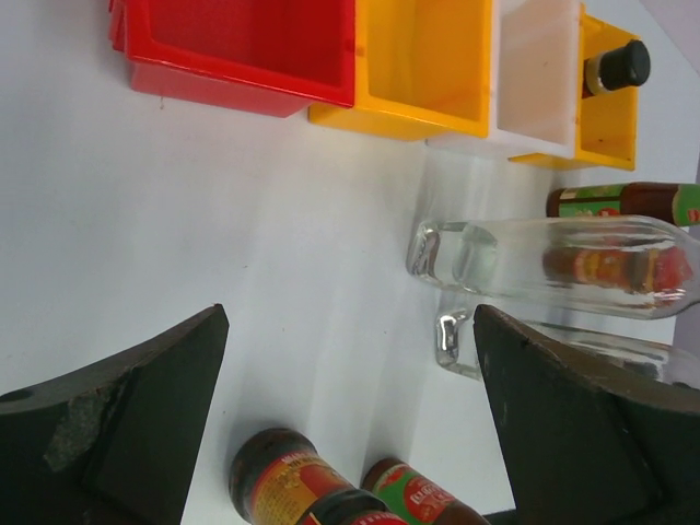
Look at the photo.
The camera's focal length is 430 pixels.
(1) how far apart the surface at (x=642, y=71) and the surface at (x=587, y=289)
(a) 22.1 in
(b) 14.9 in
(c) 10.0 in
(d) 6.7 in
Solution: (c) 10.0 in
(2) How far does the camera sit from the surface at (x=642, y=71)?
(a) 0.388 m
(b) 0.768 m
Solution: (a) 0.388 m
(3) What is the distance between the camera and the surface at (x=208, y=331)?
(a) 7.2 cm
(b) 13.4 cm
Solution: (b) 13.4 cm
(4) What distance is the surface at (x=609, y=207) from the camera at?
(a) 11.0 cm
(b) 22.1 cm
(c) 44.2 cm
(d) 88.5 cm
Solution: (c) 44.2 cm
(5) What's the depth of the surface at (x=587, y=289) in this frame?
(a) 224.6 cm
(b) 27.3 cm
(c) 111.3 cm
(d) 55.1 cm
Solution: (b) 27.3 cm
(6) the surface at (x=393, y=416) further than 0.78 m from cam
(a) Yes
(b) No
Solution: (b) No
